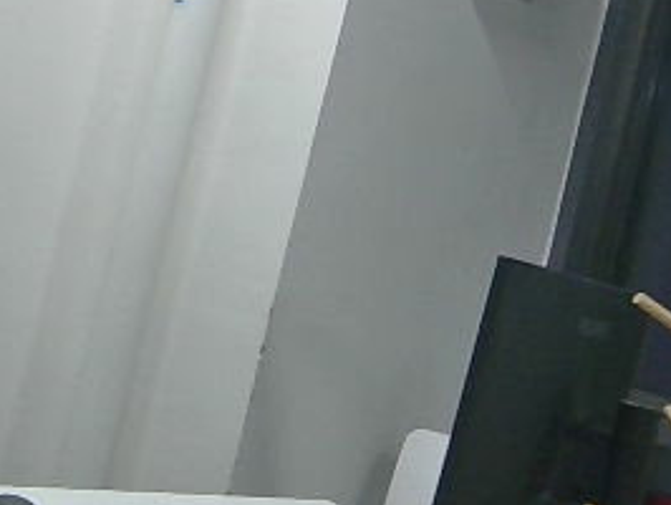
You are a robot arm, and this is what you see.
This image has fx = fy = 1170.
Compute the depth of the point at (x=59, y=339) in camera coordinates.
Answer:
294 centimetres
What's the camera depth reading for the point at (x=594, y=349)?
Answer:
130 centimetres
Tell me the distance from the viewpoint to the point at (x=442, y=498).
Answer:
104 centimetres
